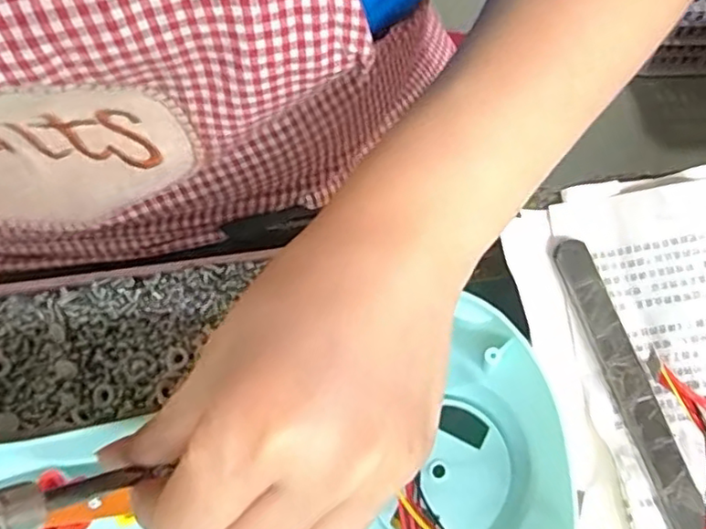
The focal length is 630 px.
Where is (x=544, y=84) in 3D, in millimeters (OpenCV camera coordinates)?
(63, -59, 198)

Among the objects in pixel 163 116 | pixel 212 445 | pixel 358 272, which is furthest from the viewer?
pixel 163 116

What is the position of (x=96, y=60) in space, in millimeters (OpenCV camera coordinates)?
(-63, -52, 173)

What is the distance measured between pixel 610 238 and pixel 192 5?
8.69 inches

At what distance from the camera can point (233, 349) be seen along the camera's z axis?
0.181 metres

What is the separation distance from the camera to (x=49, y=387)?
0.305m

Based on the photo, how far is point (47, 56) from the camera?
168 mm

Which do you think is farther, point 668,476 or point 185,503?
point 668,476

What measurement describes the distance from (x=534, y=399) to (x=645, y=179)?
0.152 meters

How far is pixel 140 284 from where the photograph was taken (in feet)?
1.031

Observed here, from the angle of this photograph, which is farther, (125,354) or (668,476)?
(125,354)

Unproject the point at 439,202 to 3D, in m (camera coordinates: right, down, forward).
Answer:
(0.027, -0.019, 0.191)

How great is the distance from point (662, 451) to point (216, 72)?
9.20 inches

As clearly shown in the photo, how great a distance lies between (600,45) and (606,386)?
155 millimetres

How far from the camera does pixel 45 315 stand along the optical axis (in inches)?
12.40

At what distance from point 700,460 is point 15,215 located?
29.6 cm

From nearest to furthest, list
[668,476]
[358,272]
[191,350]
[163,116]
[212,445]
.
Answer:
[212,445], [358,272], [163,116], [668,476], [191,350]

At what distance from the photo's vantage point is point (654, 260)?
0.948ft

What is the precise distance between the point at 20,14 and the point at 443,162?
0.110 m

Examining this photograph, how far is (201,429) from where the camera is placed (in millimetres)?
159

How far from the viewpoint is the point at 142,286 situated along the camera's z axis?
31.4 cm

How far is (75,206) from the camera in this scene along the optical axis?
0.244m

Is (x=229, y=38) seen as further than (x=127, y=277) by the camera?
No
